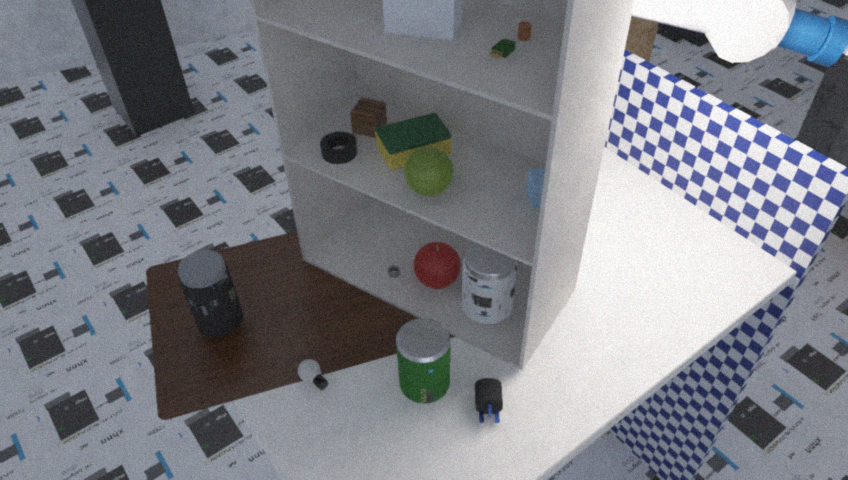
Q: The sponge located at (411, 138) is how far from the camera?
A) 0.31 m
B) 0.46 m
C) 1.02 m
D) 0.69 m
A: C
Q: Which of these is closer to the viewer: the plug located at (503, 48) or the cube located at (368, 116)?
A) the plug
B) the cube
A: A
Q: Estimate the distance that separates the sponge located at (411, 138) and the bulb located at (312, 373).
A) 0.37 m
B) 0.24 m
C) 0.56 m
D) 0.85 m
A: A
